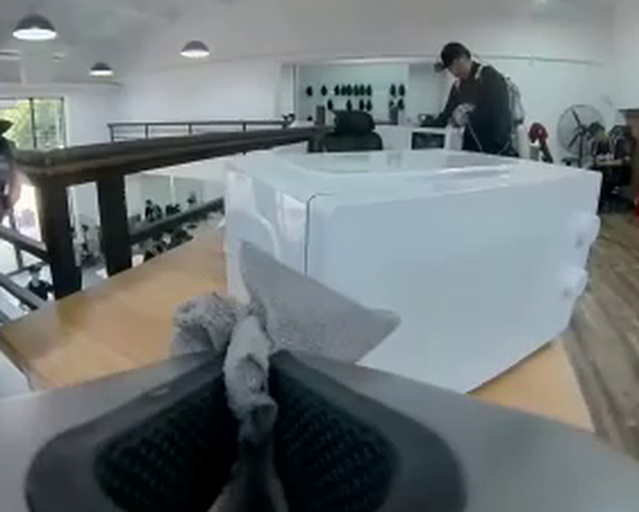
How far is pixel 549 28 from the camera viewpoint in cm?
415.0

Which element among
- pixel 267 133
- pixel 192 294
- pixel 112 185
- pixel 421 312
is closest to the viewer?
pixel 421 312

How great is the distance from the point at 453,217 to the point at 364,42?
5926 mm

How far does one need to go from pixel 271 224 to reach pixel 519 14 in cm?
623.6

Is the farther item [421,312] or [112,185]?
[112,185]

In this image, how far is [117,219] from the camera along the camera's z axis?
28.71 inches

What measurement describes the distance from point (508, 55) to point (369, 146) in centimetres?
425.4

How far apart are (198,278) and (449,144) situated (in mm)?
2469

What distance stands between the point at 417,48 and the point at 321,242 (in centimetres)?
598.7

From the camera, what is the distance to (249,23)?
5.10 meters

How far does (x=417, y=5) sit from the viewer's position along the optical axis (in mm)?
4683

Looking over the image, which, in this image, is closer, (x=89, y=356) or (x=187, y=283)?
(x=89, y=356)

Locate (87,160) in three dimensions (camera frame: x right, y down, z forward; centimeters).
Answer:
(-48.1, -18.5, 59.7)

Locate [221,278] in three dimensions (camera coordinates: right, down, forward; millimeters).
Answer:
(-192, 49, 673)

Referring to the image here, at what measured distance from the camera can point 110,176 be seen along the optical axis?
67.8 centimetres

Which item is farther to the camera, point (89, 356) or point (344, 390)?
point (89, 356)

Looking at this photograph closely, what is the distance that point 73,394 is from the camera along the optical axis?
7.0 centimetres

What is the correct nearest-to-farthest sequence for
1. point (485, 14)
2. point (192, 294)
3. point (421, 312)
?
point (421, 312) < point (192, 294) < point (485, 14)

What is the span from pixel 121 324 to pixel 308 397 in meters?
0.52

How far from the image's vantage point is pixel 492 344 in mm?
385

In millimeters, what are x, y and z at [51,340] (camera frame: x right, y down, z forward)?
(-391, 145, 428)

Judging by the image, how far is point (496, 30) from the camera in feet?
14.72

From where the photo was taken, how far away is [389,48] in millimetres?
5021
